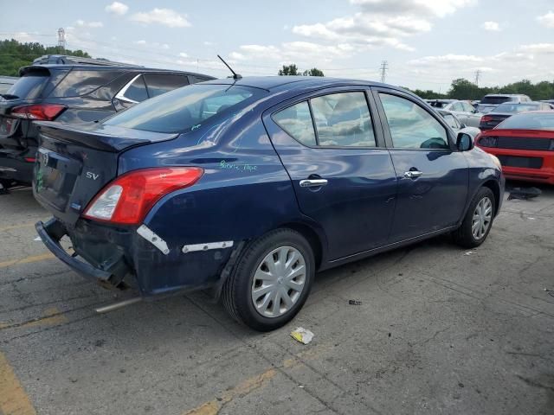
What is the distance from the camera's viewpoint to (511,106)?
1645 centimetres

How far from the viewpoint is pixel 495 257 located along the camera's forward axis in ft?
16.0

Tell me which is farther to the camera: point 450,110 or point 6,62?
point 6,62

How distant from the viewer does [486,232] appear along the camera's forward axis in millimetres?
5188

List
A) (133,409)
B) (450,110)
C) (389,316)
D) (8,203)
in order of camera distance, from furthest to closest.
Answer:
(450,110), (8,203), (389,316), (133,409)

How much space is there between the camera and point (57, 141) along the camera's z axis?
3.08 meters

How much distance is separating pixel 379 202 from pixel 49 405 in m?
2.53

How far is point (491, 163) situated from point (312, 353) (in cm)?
318

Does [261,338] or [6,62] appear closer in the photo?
[261,338]

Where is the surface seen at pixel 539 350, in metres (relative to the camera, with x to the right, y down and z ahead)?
(1.71, 0.93, 3.09)

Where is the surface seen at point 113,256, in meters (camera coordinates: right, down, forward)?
(-0.91, 0.27, 2.66)

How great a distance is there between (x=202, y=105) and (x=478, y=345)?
2451 millimetres

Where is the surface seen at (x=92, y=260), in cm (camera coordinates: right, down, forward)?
(-110, 32, 283)

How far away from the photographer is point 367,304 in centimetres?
366

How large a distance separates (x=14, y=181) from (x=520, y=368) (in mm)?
6154

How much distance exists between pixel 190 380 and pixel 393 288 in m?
2.00

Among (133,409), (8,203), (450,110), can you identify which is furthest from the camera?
(450,110)

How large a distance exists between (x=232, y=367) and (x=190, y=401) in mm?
378

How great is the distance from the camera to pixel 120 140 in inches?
104

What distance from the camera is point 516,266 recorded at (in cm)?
464

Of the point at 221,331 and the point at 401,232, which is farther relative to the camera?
the point at 401,232

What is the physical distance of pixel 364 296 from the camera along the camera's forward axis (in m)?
3.81

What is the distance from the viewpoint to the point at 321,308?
3.57 metres
